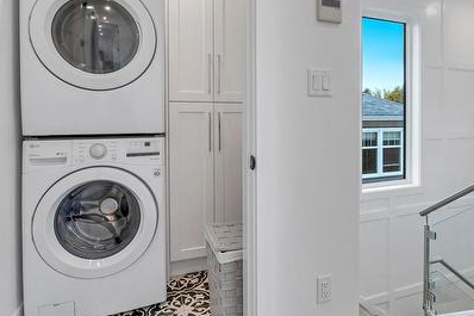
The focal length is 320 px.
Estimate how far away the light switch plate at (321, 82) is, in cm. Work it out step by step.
Opposite edges: (319, 69), (319, 96)
True size ≈ 11.8 cm
Size in pixels = 96 - 69 = 27 px
Depth = focal length · true size / size in pixels = 320 · 11.8 / 27 = 139.9 cm
